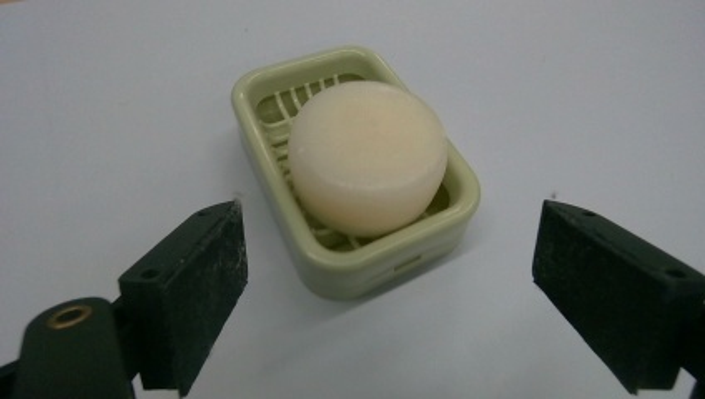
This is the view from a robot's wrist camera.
Input: I want to know how far the round cream soap at (366, 153) is from the pale green slatted soap dish at (250, 92). Give it in cm. Answer in JSON.
Output: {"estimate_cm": 7.9}
Input: For a two-finger grasp, how wide is the round cream soap in cm? Answer in JSON.
Output: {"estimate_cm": 6.7}
Input: Compute the depth of the pale green slatted soap dish in camera coordinates. Give it in cm. Answer in JSON.
Output: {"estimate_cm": 18.3}
